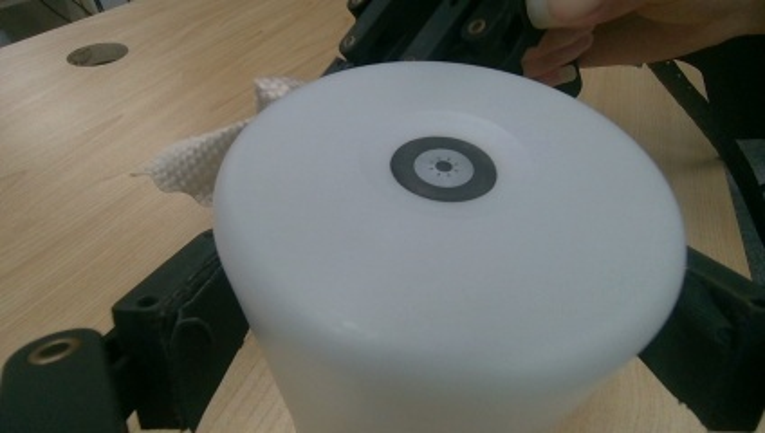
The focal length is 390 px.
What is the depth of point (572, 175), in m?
0.06
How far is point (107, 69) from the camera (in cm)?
33.8
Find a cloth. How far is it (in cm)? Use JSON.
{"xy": [193, 163], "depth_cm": 13.1}
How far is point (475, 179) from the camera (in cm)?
6.1
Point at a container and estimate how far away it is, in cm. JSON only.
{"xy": [433, 271], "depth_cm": 4.9}
